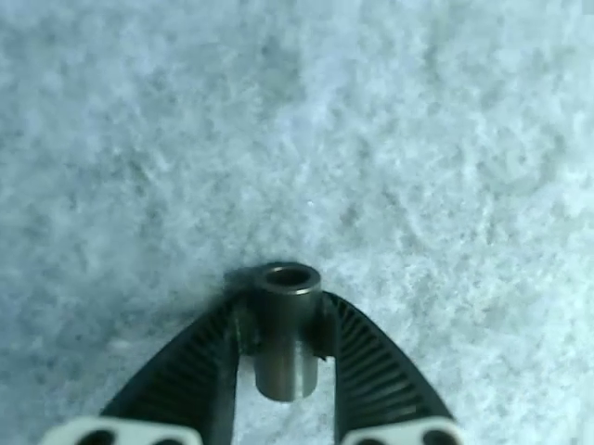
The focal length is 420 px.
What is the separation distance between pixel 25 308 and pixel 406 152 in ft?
0.348

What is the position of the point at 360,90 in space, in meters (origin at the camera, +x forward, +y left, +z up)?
(0.109, -0.014, 0.035)

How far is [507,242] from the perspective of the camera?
0.439 ft

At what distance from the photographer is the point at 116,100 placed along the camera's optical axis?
3.79 inches

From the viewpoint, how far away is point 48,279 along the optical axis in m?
0.103

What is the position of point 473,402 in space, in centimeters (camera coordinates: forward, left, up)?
(14.8, -5.8, -6.3)

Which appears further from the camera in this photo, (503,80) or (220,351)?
(503,80)

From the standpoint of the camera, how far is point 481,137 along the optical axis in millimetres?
122

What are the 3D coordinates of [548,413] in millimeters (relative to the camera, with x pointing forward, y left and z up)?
(159, -91, -72)

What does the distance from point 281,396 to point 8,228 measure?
7.9 cm

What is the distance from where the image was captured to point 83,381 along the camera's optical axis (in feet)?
0.367

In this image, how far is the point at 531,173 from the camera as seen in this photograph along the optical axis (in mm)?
129

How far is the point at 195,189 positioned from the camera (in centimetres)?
10.6

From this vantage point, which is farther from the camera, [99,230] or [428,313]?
[428,313]

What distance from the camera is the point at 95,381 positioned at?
113mm

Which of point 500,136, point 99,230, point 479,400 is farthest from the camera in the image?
point 479,400

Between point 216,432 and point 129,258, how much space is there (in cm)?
5.0

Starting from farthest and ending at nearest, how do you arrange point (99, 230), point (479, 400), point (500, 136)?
point (479, 400)
point (500, 136)
point (99, 230)

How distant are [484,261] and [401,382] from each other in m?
0.064

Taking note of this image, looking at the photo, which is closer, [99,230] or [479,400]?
[99,230]

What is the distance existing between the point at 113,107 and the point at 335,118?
0.176 ft

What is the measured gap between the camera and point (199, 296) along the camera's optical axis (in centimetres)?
11.4

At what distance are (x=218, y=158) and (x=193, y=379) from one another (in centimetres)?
5.2
